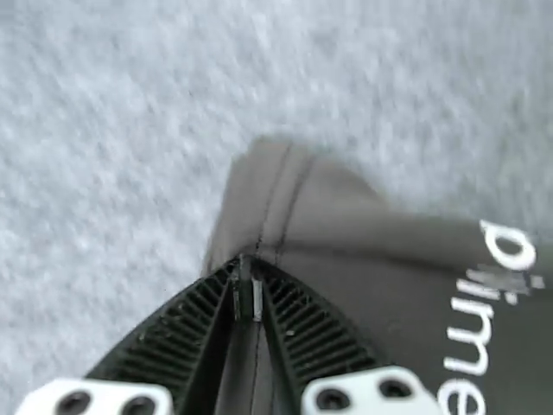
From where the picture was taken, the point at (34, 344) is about 5.6in away.
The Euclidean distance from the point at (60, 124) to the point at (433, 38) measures 5.0in.
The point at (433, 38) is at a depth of 4.8in.
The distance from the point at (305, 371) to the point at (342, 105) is 3.2in.
